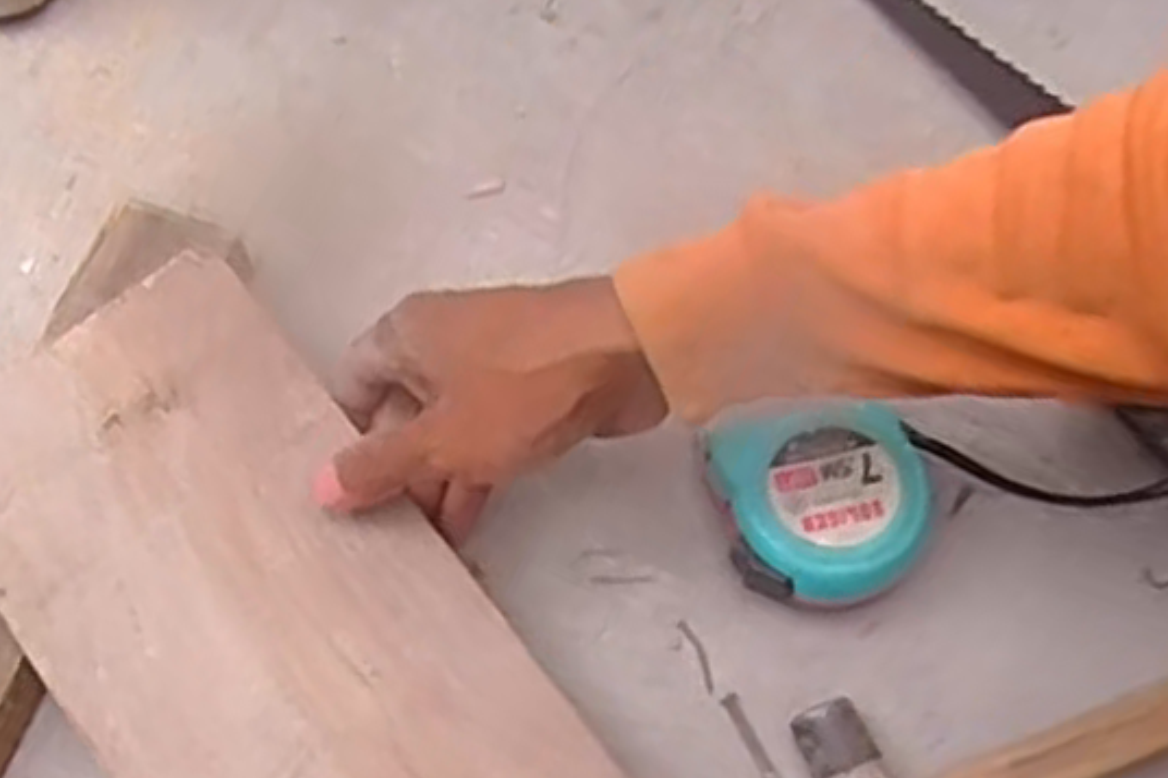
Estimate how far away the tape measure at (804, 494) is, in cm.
53.6
